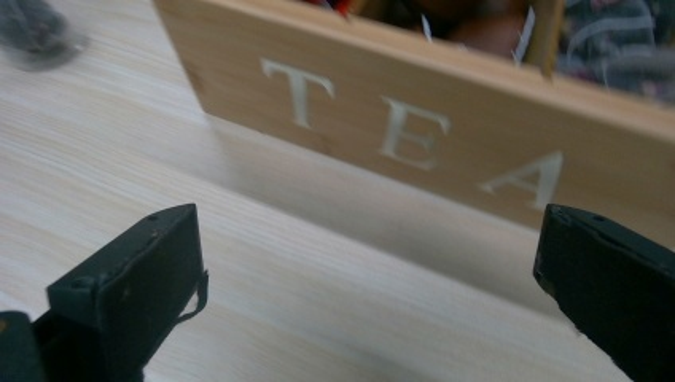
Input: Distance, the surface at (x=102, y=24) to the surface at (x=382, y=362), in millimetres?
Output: 268 millimetres.
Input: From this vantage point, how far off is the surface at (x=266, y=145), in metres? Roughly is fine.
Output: 0.19 metres.
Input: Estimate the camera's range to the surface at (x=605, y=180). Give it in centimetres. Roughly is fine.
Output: 13 centimetres.
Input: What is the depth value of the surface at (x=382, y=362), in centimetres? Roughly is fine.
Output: 14 centimetres.
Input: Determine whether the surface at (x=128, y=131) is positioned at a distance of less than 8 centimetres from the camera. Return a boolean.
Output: False
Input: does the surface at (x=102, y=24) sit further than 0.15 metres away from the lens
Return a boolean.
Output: True
